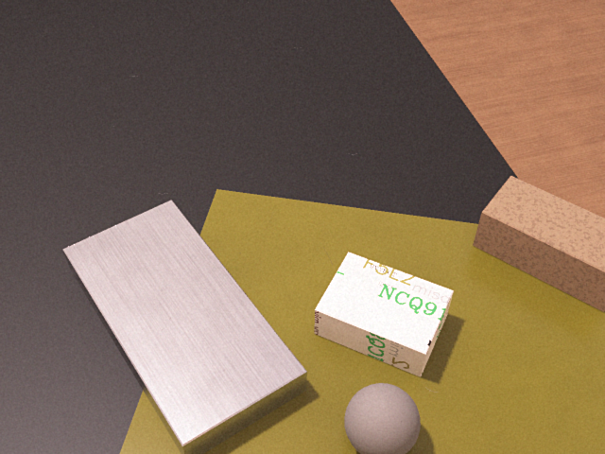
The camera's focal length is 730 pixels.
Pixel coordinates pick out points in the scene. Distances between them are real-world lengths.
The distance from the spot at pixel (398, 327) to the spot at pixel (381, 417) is 7 centimetres.
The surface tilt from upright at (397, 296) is 90°.
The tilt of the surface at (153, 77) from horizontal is 0°.
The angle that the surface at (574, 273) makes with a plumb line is 0°.
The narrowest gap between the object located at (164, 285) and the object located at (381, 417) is 3 centimetres.
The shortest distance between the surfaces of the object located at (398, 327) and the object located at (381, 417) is 3 centimetres.
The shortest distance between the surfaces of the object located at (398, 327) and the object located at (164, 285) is 3 centimetres.
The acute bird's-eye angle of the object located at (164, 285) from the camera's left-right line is 56°.
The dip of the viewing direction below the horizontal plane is 48°.
